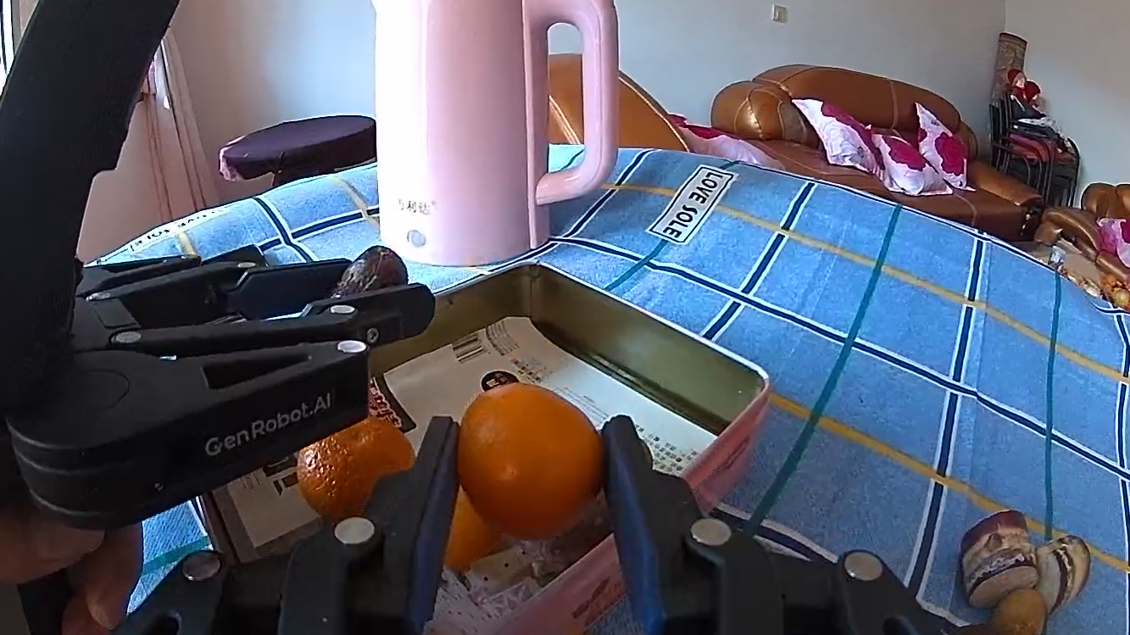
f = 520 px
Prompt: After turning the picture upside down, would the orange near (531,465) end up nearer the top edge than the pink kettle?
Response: Yes.

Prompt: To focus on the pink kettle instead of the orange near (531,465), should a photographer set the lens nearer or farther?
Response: Farther.

